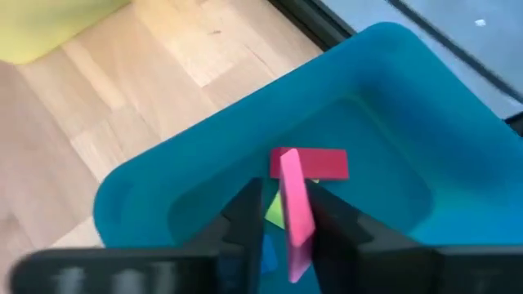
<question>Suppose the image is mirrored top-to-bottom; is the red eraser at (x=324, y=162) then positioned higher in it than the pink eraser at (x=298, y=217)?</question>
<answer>No.</answer>
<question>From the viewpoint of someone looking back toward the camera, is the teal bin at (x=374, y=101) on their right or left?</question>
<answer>Left.</answer>
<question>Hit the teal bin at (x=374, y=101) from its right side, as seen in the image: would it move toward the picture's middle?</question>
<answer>Yes.</answer>
